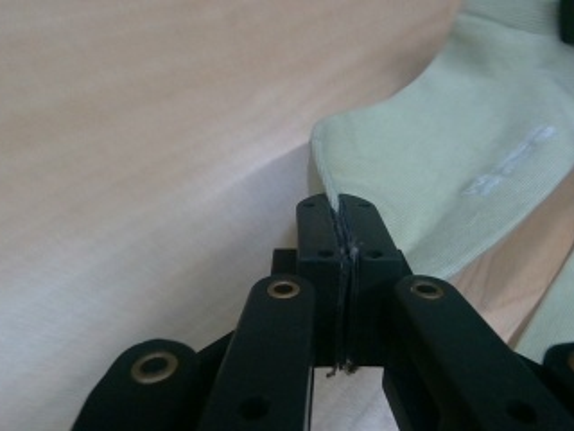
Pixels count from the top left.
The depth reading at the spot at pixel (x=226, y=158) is one hundred fifty-seven millimetres.
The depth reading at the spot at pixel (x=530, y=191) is one hundred thirty-nine millimetres.
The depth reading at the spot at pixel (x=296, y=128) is one hundred seventy-two millimetres.
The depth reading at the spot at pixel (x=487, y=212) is one hundred thirty-two millimetres.
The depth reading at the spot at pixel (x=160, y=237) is one hundred thirty-six millimetres.
